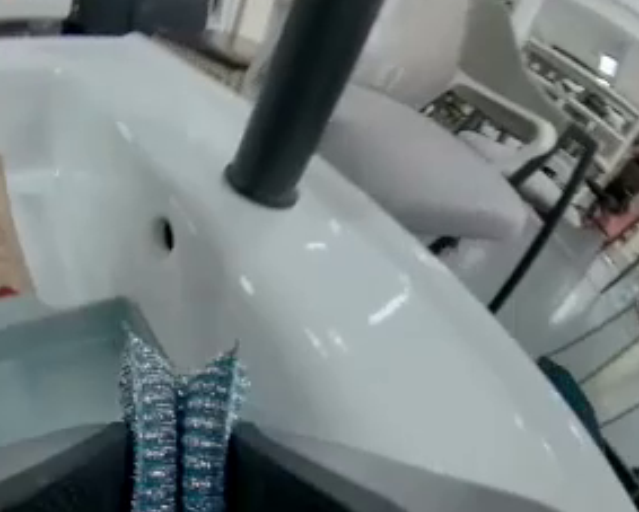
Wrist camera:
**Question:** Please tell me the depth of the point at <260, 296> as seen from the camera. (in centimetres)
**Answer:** around 14.5 cm

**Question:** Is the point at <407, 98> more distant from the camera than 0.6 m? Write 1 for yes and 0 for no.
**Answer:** 1

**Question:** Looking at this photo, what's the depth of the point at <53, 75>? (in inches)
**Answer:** around 8.7 in

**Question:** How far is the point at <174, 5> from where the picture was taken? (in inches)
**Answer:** around 33.5 in

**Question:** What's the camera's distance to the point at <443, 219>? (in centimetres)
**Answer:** around 50.1 cm

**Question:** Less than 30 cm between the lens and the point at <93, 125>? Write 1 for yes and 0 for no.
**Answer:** 1

